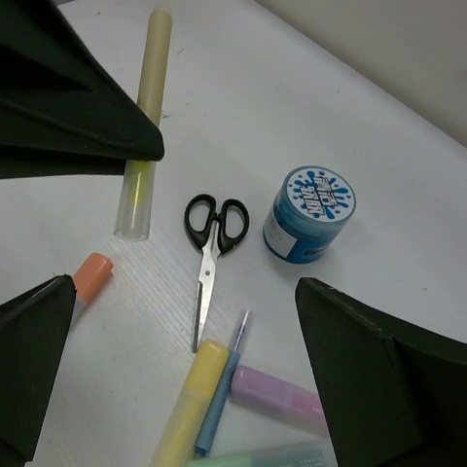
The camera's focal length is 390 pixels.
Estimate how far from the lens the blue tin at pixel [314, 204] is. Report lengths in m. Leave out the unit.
0.320
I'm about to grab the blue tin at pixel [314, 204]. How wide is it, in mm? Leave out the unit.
59
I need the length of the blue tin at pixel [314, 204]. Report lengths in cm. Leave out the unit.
9.0
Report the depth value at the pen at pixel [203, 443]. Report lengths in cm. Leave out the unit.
27.4
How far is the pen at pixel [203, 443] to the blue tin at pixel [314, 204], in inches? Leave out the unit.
8.0
